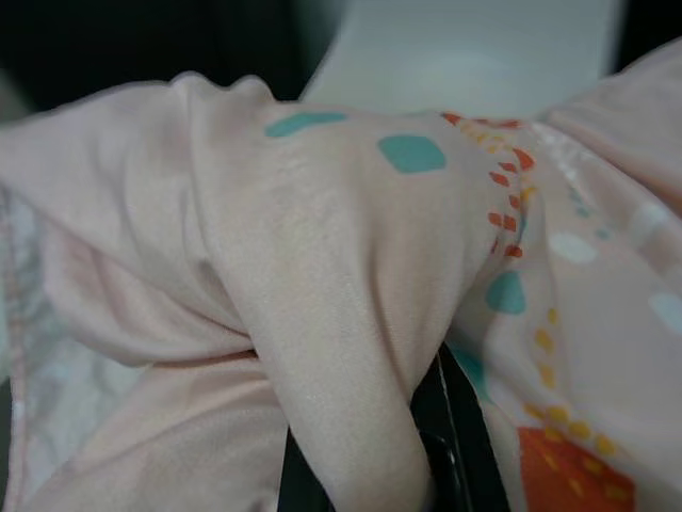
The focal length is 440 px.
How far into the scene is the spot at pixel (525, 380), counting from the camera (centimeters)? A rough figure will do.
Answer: Somewhere near 10 cm.
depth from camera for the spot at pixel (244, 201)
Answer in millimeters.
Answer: The depth is 81 mm.
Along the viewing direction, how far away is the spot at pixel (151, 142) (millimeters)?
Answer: I'd estimate 117 mm.
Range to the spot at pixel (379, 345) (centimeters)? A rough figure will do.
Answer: 7 cm from the camera.
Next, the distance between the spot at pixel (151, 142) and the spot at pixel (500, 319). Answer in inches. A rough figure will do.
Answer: It comes to 4 in.
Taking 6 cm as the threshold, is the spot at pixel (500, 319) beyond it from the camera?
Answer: yes
